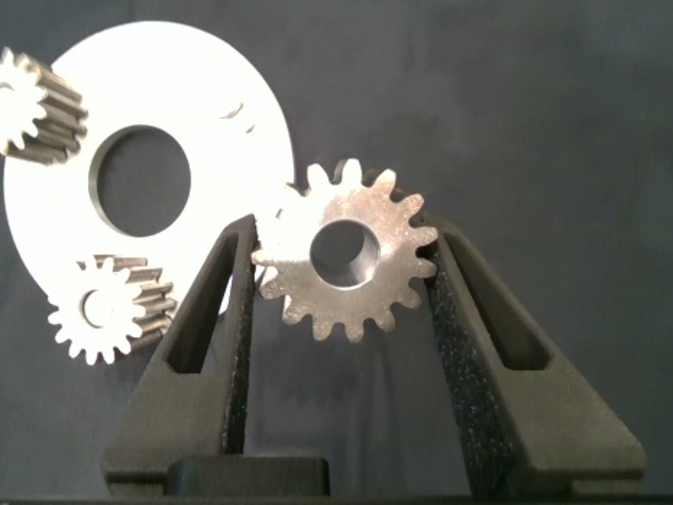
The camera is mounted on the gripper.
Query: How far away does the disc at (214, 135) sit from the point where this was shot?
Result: About 7.6 inches.
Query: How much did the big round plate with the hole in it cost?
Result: I can't tell its price from a photo.
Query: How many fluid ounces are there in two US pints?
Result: Two US pints make 32 US fluid ounces.
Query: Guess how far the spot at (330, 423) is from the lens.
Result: Around 7.8 inches.
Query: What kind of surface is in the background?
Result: A plain, dark surface
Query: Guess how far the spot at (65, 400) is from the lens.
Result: Approximately 8.3 inches.
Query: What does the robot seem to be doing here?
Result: Gripping a metal gear
